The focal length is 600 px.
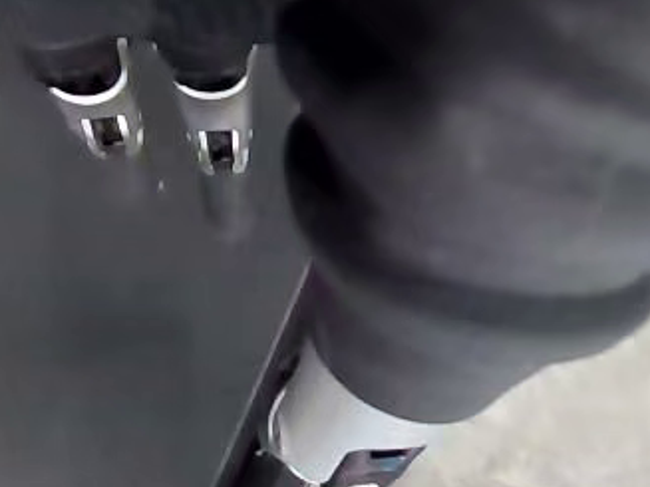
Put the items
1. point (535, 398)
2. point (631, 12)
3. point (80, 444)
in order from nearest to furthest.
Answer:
point (631, 12), point (535, 398), point (80, 444)

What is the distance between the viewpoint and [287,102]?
0.27 meters

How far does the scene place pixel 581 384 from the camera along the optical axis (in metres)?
0.20

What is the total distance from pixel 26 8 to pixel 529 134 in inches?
2.69

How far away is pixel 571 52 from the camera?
5.3 cm

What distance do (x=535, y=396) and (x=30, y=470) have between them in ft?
0.93

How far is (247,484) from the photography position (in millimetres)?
255

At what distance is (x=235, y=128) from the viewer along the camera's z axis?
153 millimetres

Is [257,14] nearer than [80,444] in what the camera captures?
Yes

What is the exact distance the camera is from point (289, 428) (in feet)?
0.35

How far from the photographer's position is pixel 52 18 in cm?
8.5

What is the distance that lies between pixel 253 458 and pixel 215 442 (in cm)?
2.2

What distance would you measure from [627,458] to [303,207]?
0.16m

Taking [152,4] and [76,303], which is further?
[76,303]

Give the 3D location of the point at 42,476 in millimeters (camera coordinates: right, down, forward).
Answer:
(-159, 131, 324)

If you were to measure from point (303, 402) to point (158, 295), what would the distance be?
216mm

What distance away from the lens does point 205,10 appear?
0.08m

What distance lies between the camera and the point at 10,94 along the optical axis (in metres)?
0.39

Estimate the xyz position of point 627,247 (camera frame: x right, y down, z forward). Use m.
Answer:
(0.033, 0.001, 0.067)

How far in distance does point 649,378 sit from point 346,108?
0.17 m

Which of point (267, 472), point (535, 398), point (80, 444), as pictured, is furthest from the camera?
point (80, 444)

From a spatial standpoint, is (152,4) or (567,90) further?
(152,4)

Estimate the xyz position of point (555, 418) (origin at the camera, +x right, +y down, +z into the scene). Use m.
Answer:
(0.076, 0.058, 0.198)
